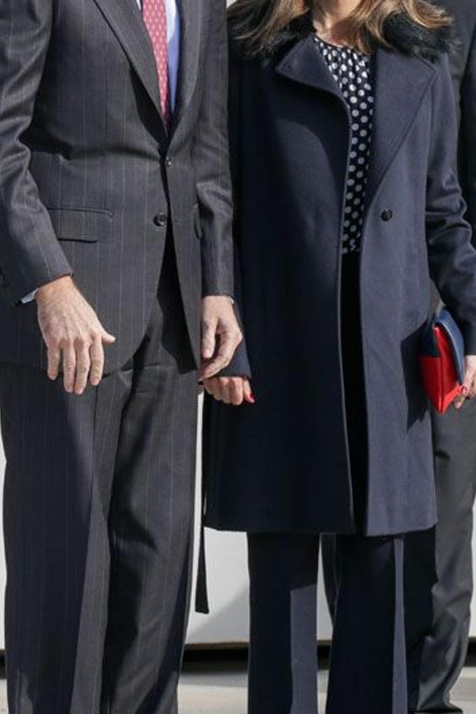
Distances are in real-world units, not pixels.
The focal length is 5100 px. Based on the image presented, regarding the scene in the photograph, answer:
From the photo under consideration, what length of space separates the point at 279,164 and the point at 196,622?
459 centimetres

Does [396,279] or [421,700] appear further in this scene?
[421,700]

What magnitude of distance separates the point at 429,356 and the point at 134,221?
689 mm

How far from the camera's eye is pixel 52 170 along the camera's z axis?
7947 millimetres

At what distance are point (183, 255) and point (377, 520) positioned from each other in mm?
545

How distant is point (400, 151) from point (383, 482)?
1.87 feet

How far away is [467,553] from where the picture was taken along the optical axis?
10606 mm

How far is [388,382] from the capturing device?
8384 millimetres

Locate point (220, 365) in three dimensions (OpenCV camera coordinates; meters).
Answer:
(-0.03, 0.01, 8.20)

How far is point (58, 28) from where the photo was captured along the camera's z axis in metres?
7.96

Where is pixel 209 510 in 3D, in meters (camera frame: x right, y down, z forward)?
(-0.05, 0.25, 8.45)

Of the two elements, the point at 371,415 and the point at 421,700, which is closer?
the point at 371,415

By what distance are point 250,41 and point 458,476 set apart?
2161 mm

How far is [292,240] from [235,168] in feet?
0.72

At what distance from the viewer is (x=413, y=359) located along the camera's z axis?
852 centimetres

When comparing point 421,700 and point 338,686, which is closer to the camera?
point 338,686

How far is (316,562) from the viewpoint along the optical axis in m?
8.48

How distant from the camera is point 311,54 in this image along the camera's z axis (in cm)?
845

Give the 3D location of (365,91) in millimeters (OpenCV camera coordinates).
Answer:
(214, -444, 8519)

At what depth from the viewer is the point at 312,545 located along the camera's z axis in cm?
839

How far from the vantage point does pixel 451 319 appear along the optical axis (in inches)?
336
